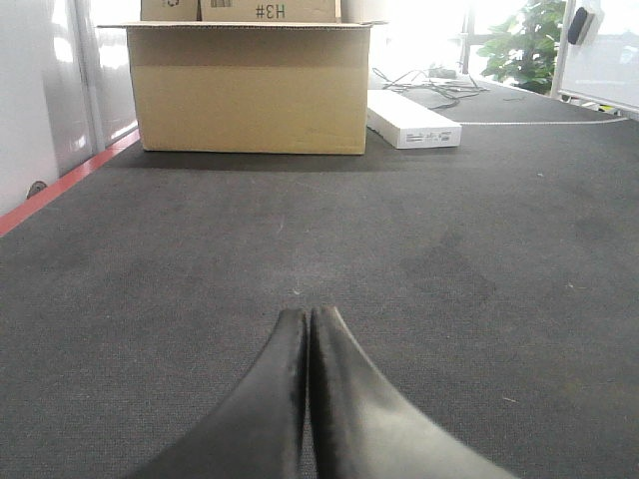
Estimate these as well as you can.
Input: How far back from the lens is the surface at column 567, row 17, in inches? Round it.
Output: 62 inches
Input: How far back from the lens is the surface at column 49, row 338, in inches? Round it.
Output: 16 inches
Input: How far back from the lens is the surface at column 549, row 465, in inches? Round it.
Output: 12 inches
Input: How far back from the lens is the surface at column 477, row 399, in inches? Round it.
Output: 14 inches
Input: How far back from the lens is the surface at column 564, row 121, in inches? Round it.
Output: 52 inches
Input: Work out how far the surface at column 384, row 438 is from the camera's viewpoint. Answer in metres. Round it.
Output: 0.07 metres
